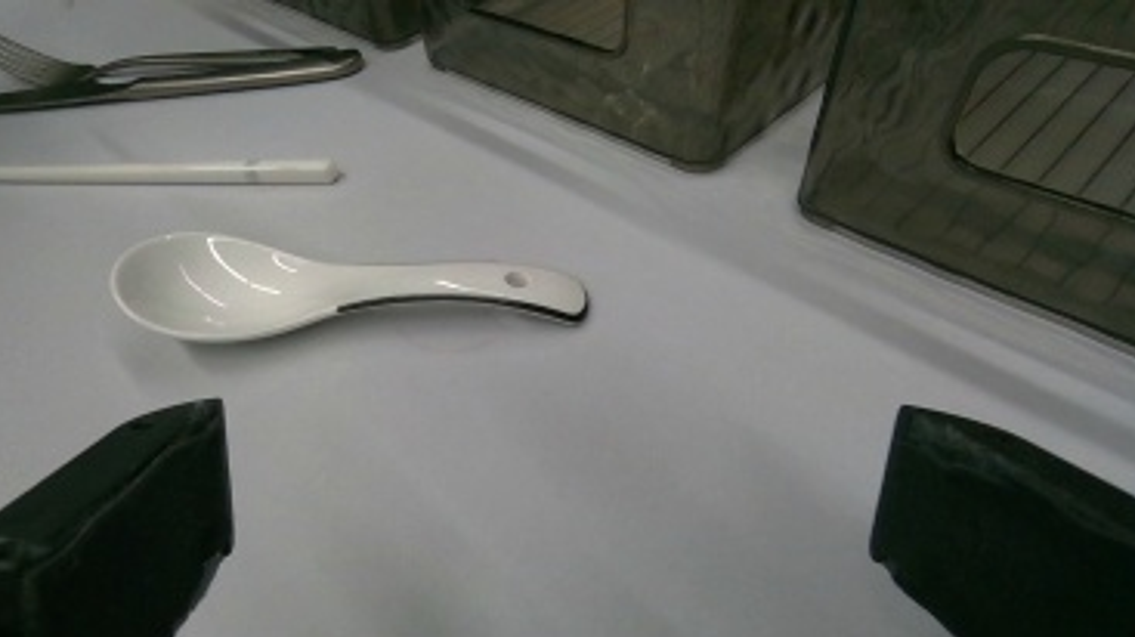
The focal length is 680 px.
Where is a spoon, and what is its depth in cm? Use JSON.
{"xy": [205, 286], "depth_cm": 20.1}
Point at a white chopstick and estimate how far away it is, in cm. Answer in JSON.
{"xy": [252, 171], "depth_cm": 25.5}
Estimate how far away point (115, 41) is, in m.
0.366
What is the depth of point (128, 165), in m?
0.272
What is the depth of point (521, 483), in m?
0.155
